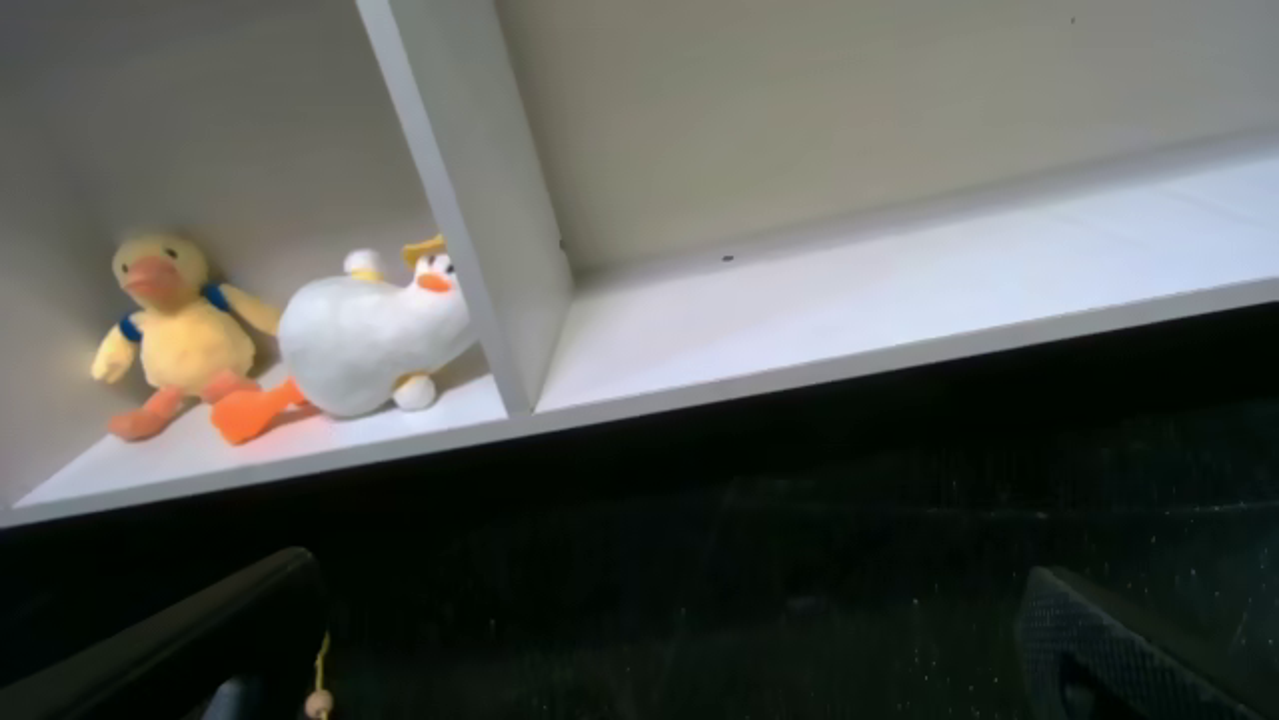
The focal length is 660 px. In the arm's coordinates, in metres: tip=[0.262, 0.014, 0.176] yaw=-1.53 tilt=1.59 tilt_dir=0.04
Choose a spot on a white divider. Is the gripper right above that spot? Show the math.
White divider: pixel (470, 201)
Spot straight below the gripper: below the picture
Error right in the picture ≈ -0.074 m
Error up in the picture ≈ 0.213 m
Picture right, in the arm's axes = (cos(yaw), sin(yaw)) = (cos(-1.53), sin(-1.53)) = (0.041, -0.999)
Picture up, in the arm's axes = (-sin(yaw), cos(yaw)) = (0.999, 0.041)
Move = error right × picture right + error up × picture up = -0.074 × (0.041, -0.999) + 0.213 × (0.999, 0.041) = (0.210, 0.083) m
New position = tip + move = (0.262, 0.014) + (0.210, 0.083) = (0.472, 0.097) m
Distance to move = √(0.210² + 0.083²) = 0.226 m
Lined up (within 0.02 m)? 0.226 ≥ 0.02, so no
